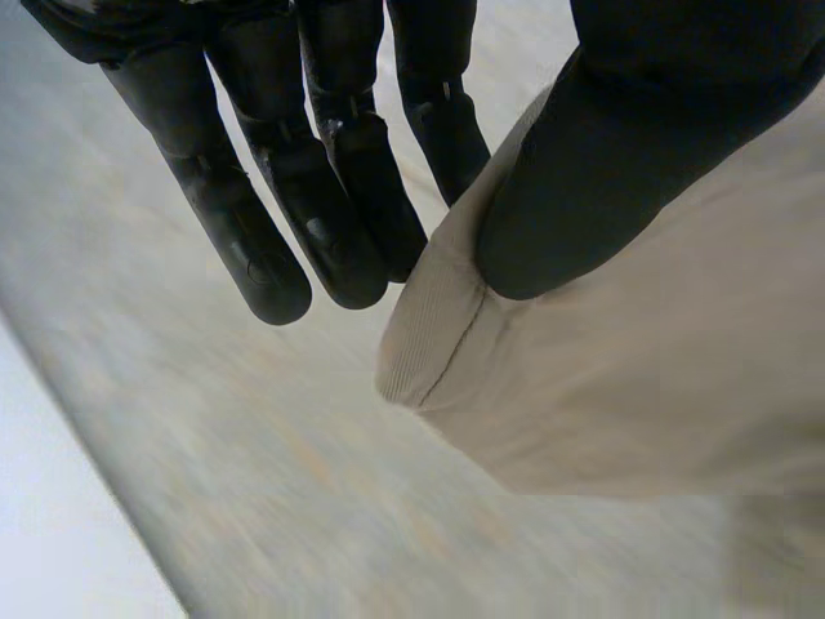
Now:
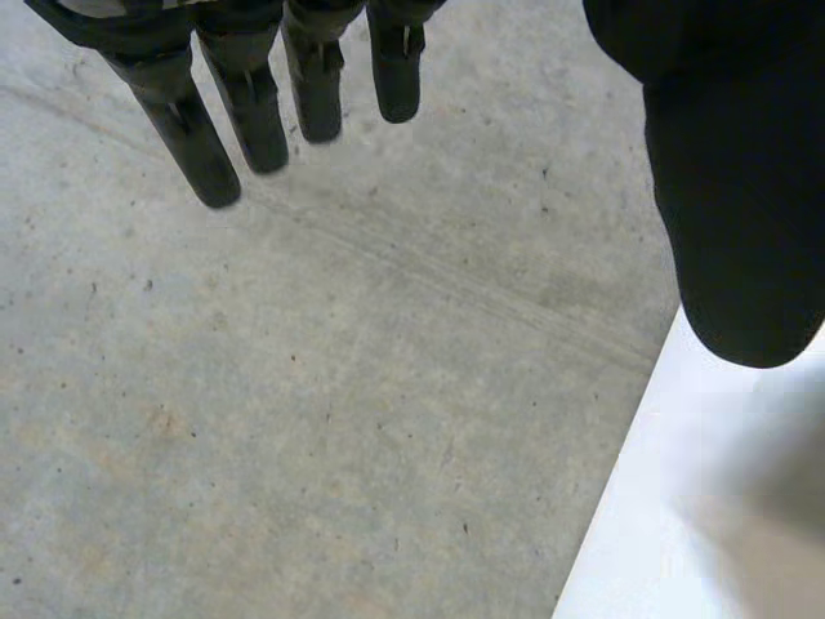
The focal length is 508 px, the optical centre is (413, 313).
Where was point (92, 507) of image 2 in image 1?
[407, 580]
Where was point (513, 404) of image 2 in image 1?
out of view
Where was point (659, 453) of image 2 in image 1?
out of view
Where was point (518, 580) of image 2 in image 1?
out of view
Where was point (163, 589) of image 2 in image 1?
out of view
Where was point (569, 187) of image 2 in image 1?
out of view
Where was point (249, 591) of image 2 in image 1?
out of view
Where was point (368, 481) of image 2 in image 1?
out of view
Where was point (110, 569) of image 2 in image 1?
out of view
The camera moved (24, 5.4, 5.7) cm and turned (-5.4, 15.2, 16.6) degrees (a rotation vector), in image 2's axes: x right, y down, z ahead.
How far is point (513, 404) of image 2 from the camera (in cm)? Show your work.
Match in image 1: out of view, so can't triangulate
Depth: about 47.7 cm
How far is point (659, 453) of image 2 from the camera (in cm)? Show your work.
Match in image 1: out of view, so can't triangulate
Depth: about 39.1 cm
